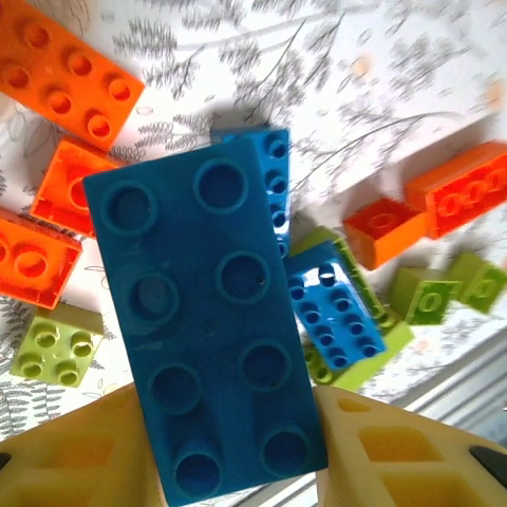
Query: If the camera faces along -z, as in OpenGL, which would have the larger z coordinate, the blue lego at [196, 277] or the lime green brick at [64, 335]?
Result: the blue lego
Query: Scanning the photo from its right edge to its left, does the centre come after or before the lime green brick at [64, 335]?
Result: before
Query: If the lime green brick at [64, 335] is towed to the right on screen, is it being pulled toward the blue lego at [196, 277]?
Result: yes
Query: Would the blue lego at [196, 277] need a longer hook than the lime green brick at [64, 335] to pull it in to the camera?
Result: no
